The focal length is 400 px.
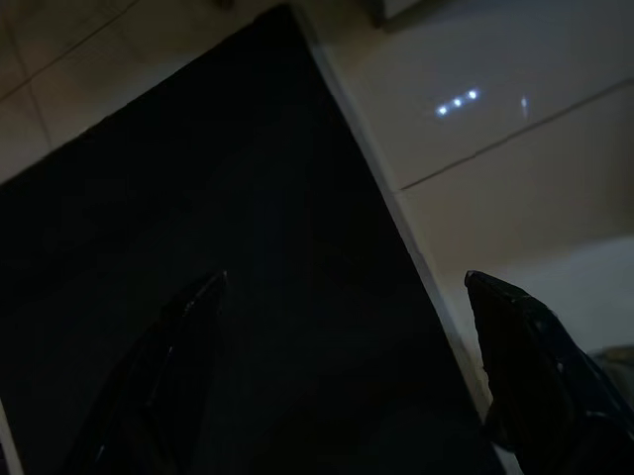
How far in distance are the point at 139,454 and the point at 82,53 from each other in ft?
3.31

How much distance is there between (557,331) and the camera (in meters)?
0.08

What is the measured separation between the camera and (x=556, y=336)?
7.7cm

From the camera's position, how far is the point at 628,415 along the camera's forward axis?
0.206 feet

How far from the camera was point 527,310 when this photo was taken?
84mm

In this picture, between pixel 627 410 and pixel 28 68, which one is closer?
pixel 627 410

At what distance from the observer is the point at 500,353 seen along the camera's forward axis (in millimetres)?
92

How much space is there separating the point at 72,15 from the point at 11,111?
265 millimetres

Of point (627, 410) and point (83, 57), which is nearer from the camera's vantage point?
point (627, 410)

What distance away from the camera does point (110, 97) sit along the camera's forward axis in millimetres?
828

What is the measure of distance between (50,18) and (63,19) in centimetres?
3.9

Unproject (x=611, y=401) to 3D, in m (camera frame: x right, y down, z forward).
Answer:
(0.048, 0.027, 0.064)

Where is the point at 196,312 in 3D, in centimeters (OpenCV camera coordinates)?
(-2.8, 1.7, 9.1)

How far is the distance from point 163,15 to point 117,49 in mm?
124

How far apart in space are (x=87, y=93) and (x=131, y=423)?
0.96 metres

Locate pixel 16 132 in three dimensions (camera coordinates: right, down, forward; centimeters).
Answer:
(-69.0, -24.1, 89.8)

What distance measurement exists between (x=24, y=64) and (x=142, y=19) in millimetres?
317

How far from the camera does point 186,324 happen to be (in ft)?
0.28

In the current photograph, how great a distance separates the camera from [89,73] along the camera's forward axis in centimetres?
84.0

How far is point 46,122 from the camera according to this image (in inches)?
34.33
